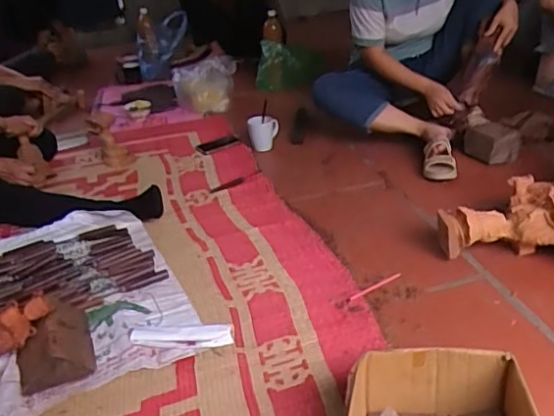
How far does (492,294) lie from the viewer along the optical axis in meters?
1.134

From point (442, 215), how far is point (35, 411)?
0.895m

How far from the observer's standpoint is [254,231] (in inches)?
55.37

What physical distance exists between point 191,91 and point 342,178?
70.1cm

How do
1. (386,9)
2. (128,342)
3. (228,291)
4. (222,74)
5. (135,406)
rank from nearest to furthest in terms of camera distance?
(135,406) → (128,342) → (228,291) → (386,9) → (222,74)

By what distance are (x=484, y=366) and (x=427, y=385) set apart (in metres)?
0.091

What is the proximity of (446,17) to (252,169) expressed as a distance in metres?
0.754

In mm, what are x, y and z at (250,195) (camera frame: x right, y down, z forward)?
(-72, -34, 1544)

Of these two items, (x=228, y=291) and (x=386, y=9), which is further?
(x=386, y=9)

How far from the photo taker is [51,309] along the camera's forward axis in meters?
1.083

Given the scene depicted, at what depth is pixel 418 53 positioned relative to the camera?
1.762 meters

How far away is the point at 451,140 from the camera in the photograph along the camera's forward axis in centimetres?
167.2

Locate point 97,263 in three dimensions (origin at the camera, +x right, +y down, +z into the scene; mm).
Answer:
(-411, 127, 1303)

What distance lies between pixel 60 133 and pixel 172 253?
83.5 cm

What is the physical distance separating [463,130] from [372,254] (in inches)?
23.15

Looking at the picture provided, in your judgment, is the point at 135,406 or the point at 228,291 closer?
the point at 135,406

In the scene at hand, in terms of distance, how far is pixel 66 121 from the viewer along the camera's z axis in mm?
1940

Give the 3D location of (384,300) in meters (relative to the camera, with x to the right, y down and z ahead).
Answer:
(0.223, 0.192, 1.163)

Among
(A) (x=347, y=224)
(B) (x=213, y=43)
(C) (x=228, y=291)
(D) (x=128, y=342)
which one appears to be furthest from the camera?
(B) (x=213, y=43)

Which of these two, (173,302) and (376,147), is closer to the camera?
(173,302)

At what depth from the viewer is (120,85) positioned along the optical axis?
2.140 m

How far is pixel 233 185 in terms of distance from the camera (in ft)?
5.067

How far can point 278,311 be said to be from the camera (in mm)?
1152
